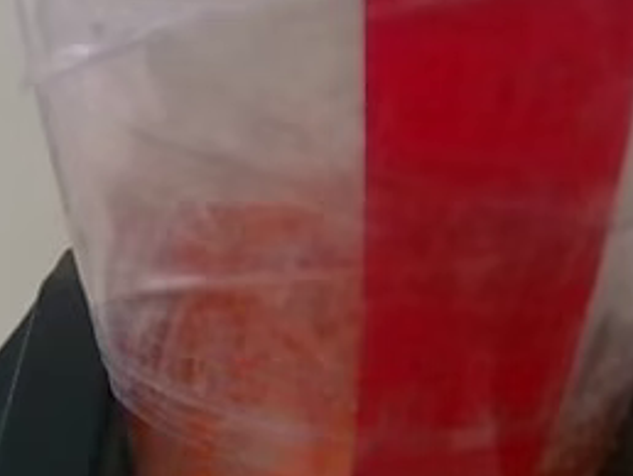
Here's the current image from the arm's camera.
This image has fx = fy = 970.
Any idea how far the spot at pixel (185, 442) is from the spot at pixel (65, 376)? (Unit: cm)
0.9
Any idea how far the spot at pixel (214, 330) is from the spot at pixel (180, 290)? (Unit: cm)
0.3
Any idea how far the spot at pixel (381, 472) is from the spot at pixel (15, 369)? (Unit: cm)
2.6
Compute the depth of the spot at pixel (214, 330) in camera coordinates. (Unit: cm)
6.1
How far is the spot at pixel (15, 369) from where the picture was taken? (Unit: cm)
6.7
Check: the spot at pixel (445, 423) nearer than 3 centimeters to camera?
Nope.
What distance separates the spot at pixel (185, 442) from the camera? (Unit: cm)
6.4
